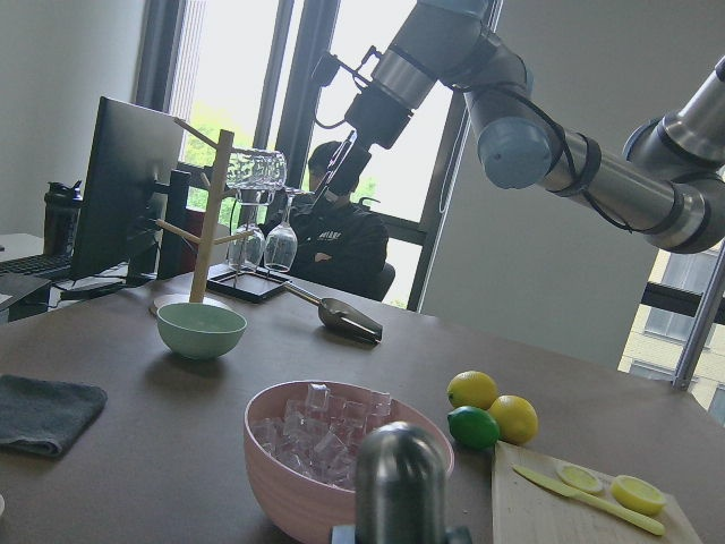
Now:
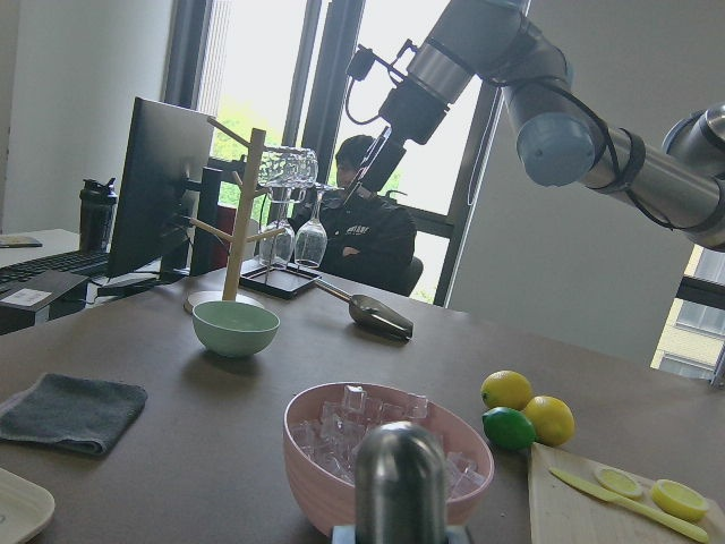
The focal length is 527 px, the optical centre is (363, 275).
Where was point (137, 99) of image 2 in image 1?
[103, 98]
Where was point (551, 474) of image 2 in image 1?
[514, 471]
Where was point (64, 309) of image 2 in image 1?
[24, 312]
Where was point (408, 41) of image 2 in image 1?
[372, 47]
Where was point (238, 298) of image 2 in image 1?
[205, 301]
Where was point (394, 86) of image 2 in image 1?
[359, 92]
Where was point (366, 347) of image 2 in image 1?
[334, 349]
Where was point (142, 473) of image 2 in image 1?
[99, 473]
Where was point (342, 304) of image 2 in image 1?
[312, 307]
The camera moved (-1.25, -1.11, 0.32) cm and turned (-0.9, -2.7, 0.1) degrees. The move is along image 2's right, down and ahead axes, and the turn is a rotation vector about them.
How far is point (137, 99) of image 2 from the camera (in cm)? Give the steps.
Same point in image 1: (103, 98)
Lens distortion: small
With the camera's turn undone = (103, 98) rotated by (0.9, 2.7, -0.1) degrees = (132, 93)
Parallax in y = 93 - 99 = -6 px, too small to triangulate
Estimated depth ≈ 86.6 cm
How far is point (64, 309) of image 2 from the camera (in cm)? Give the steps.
Same point in image 1: (24, 312)
Lens distortion: small
With the camera's turn undone = (24, 312) rotated by (0.9, 2.7, -0.1) degrees = (58, 303)
Parallax in x = 58 - 64 = -6 px, too small to triangulate
Estimated depth ≈ 99.9 cm
